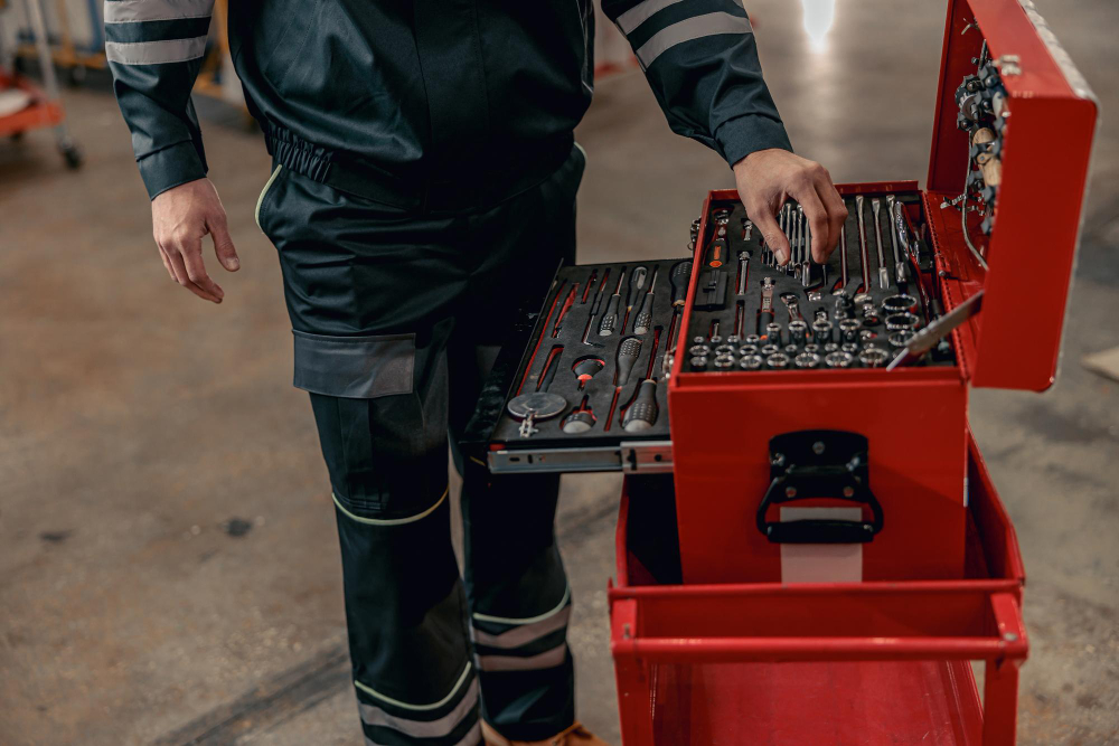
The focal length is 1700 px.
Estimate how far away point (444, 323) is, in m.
2.67
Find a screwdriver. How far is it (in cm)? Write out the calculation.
Pixel: (643, 398)
Opposite edges: (636, 432), (659, 327)
Apparent size = sqrt((659 - 636)^2 + (432 - 327)^2) = 107 px
Actual size ≈ 14.7 cm
Depth = focal length * actual size / apparent size = 1700 * 14.7 / 107 = 233.6 cm
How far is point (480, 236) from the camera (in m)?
2.64
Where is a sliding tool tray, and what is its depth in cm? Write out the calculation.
Pixel: (586, 375)
Opposite edges: (513, 471), (678, 258)
Apparent size = sqrt((678 - 513)^2 + (471 - 258)^2) = 269 px
Actual size ≈ 38.7 cm
Depth = focal length * actual size / apparent size = 1700 * 38.7 / 269 = 244.6 cm
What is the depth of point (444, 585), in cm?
282.1
